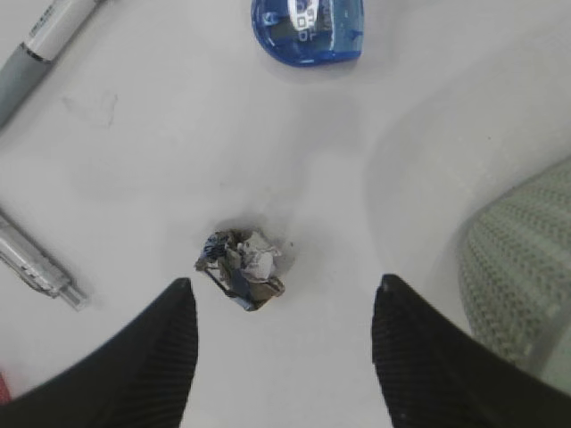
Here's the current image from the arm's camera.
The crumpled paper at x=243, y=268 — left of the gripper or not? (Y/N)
Y

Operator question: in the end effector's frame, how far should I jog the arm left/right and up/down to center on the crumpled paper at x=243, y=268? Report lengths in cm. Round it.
2 cm to the left / 3 cm down

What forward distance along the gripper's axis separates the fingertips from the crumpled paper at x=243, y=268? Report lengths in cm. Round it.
5 cm

